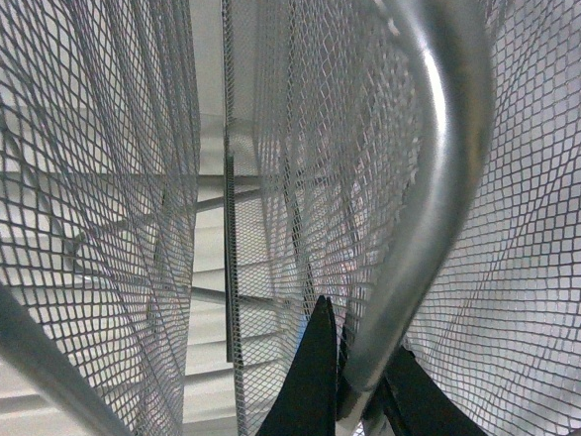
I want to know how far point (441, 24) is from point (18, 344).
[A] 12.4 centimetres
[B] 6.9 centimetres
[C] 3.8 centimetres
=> A
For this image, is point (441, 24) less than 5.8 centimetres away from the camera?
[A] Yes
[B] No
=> B
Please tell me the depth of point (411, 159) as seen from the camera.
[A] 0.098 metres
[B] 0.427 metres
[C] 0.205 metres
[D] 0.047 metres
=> A
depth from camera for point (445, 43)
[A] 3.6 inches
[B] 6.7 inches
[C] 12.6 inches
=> A
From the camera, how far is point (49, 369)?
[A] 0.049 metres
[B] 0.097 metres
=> B
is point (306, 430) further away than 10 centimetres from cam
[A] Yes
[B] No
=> B
